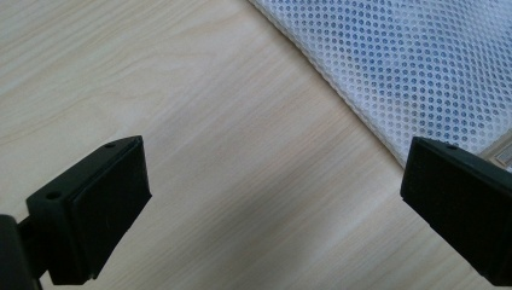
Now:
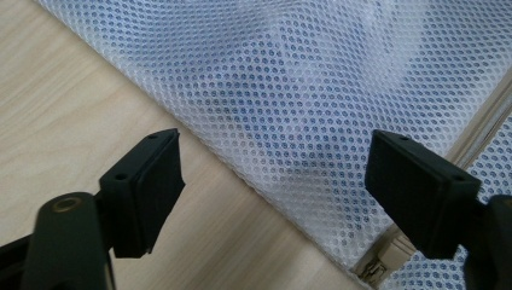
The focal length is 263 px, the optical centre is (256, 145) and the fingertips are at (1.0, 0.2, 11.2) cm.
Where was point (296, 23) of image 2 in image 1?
out of view
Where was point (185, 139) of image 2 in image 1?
[293, 59]
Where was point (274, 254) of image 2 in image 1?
[361, 167]
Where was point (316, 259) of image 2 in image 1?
[398, 178]
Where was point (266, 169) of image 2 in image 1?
[365, 91]
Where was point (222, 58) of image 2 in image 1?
out of view
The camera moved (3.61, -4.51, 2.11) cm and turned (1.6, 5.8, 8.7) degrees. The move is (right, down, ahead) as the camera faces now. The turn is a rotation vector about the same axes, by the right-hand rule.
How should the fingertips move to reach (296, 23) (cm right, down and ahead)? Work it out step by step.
Match in image 1: out of view, so can't triangulate
Estimated depth: about 14.6 cm
Right of the camera = (x - centre x) * depth / focal length = (296 - 256) * 14.6 / 263 = 2.2 cm
Down from the camera = (y - centre y) * depth / focal length = (23 - 145) * 14.6 / 263 = -6.8 cm
From the fingertips = (right, down, depth) - fingertips = (2.2, -6.8, 14.6) - (1.0, 0.2, 11.2) = (1.2, -7.0, 3.4) cm
Would closing now pinch that exact spot? no
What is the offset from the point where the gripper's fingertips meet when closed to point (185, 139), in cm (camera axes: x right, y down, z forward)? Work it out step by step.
Match in image 1: (293, 59)
Lens distortion: small
Without the rotation = (293, 59) rotated by (-1.6, -5.8, -8.7) degrees = (253, 65)
Parallax in y = 65 - 139 = -74 px
Pixels from centre = 65 - 145 = -80 px
Depth = (focal length * move down - pixels from centre * move ahead) / parallax = (263 * (-4.51) - (-80) * 2.11) / (-74) = (-1186.13 - (-168.8)) / (-74) = -1017.33 / (-74) = 13.7 cm
Right of the camera = (x - centre x) * depth / focal length = (185 - 256) * 13.7 / 263 = -3.7 cm
Down from the camera = (y - centre y) * depth / focal length = (139 - 145) * 13.7 / 263 = -0.3 cm
From the fingertips = (right, down, depth) - fingertips = (-3.7, -0.3, 13.7) - (1.0, 0.2, 11.2) = (-4.7, -0.5, 2.5) cm
Would closing now pinch that exact spot? no
